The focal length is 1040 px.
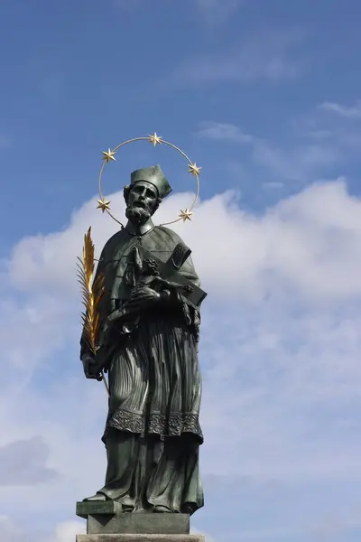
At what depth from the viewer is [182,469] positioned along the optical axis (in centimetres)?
1266

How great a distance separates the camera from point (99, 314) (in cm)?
1334

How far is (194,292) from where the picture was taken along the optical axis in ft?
42.8

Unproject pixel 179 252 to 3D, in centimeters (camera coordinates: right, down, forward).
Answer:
(-2, -23, 1311)

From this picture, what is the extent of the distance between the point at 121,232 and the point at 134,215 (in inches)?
15.4

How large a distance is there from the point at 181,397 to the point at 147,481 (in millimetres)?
1082

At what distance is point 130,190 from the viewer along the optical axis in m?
13.7

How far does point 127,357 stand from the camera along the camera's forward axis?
12.9 metres

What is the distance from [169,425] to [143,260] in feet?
7.05

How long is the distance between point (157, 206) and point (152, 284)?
4.17 feet

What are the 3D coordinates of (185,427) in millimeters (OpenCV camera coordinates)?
(60, 1888, 12562)

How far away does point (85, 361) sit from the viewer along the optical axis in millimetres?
13281

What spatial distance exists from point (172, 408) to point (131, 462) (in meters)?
0.82

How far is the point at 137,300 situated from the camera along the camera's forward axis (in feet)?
42.5

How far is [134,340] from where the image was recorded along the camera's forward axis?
13070 millimetres

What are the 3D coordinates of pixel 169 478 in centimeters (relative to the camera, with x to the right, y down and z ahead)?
(-14, 250, 1257)

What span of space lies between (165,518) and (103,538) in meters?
0.77

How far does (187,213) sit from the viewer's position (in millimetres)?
13758
